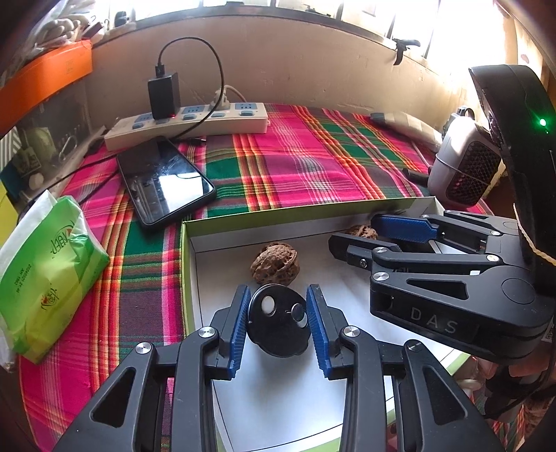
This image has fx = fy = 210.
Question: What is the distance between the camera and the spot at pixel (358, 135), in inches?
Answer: 13.0

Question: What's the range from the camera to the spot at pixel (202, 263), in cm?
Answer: 14.7

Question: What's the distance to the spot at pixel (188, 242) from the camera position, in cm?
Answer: 13.1

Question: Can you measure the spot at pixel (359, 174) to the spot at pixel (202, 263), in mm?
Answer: 210

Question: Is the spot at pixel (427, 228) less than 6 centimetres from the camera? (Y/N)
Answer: N

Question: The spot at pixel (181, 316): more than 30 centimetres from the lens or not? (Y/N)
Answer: N

